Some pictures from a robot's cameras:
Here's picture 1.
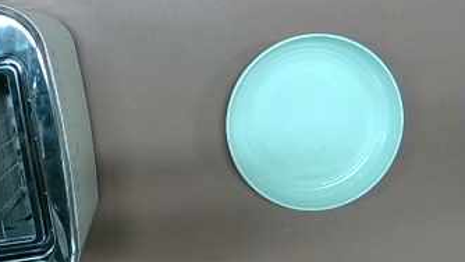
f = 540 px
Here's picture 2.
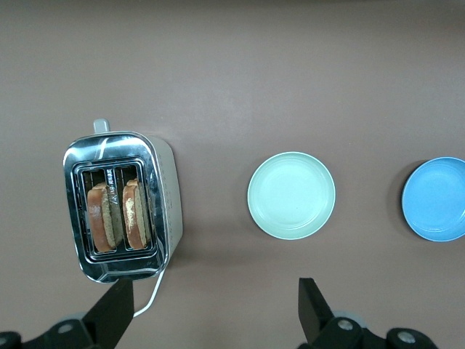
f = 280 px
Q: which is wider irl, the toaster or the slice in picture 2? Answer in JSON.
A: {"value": "toaster"}
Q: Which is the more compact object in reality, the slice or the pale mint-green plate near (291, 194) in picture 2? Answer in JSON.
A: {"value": "slice"}
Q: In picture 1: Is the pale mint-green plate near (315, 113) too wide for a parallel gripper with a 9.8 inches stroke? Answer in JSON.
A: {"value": false}
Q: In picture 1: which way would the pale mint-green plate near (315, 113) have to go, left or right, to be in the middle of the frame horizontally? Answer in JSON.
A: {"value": "left"}
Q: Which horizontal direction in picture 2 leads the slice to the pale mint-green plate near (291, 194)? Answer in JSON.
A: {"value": "right"}
